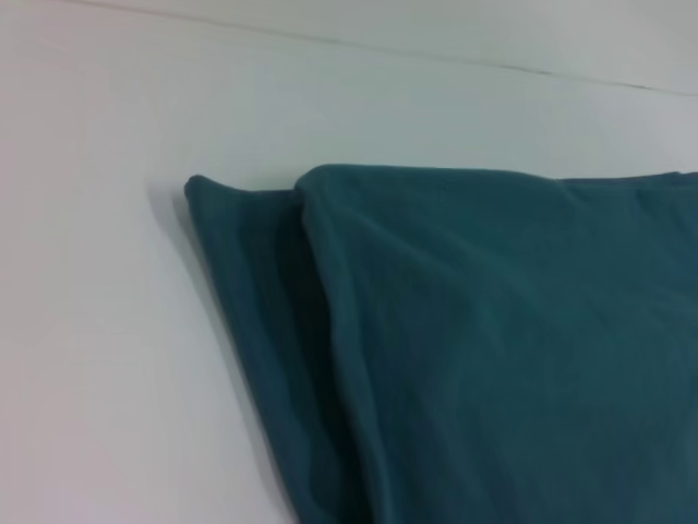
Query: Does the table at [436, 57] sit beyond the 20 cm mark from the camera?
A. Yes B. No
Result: A
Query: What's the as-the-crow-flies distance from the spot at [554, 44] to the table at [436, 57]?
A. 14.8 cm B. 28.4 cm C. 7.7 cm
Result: A
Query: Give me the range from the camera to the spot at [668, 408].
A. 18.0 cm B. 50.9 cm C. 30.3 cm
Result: C
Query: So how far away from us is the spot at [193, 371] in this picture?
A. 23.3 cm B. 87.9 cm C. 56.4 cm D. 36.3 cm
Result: A
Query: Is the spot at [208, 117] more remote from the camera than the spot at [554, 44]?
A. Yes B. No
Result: B
